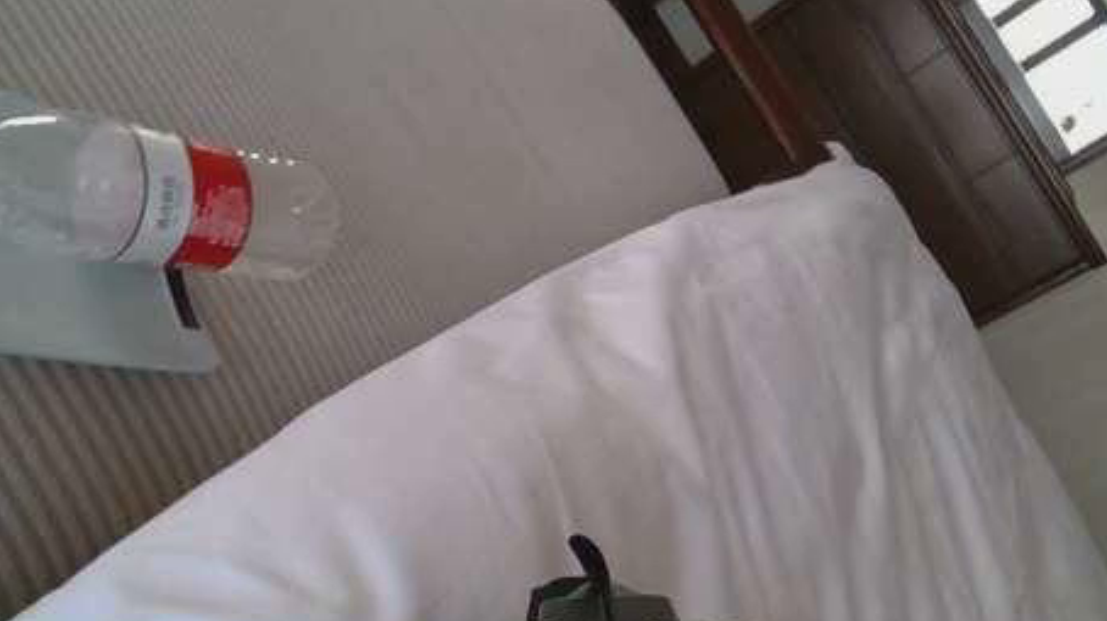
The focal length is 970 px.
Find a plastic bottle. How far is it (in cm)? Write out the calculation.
Pixel: (74, 186)
Opposite edges: (88, 258), (116, 122)
Size in pixels = √((116 - 88)² + (258 - 122)²) = 139 px
Actual size ≈ 6.0 cm
Depth = focal length × actual size / size in pixels = 970 × 6.0 / 139 = 41.9 cm
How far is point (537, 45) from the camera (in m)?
1.102
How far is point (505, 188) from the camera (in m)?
0.849
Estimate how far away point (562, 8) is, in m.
1.263
